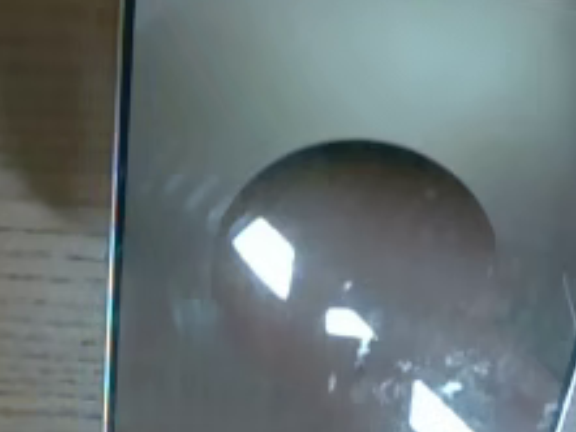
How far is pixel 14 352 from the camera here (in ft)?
0.492

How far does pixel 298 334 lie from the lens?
0.447 ft

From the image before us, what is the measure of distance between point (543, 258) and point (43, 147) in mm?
80

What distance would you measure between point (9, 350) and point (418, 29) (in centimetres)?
8.9

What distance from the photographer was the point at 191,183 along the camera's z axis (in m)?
0.129

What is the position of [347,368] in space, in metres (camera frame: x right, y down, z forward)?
(0.010, 0.025, 0.138)

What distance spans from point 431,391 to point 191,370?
0.131ft

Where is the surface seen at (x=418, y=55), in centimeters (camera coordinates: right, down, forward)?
(1.9, -2.3, 12.1)

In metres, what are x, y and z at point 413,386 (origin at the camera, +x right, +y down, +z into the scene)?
(0.021, 0.028, 0.138)

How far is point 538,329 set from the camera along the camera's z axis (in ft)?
0.435

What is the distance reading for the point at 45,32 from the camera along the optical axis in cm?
13.0

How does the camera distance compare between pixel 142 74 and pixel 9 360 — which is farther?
pixel 9 360

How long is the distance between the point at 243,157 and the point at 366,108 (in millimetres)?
20

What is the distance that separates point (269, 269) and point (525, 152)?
0.140 feet

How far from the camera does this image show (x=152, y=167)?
0.129 metres

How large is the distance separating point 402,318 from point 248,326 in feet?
0.081

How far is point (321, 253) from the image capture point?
13.1cm

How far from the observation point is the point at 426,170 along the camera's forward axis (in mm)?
127

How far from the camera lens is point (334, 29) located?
121mm

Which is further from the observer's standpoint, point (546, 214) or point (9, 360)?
point (9, 360)
